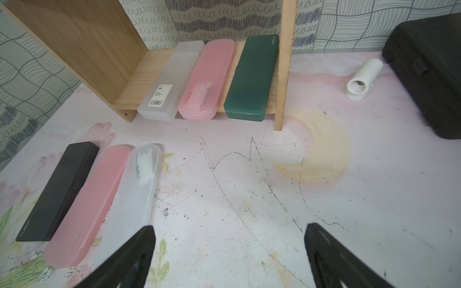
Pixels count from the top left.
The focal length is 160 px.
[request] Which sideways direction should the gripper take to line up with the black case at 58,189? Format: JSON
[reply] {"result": "left"}
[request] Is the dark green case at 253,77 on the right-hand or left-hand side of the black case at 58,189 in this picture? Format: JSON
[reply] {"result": "right"}
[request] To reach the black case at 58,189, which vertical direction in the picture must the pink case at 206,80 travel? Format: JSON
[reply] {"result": "down"}
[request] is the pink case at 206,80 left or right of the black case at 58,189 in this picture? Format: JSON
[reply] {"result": "right"}
